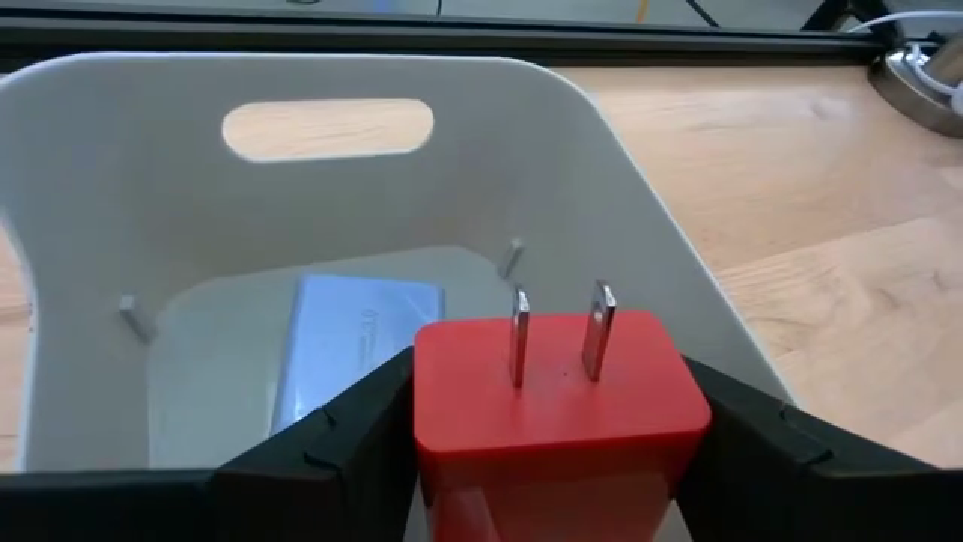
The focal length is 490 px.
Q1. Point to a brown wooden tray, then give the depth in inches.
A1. brown wooden tray not found

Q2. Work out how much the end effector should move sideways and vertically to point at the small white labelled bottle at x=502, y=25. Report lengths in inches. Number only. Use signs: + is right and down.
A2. can't see any small white labelled bottle

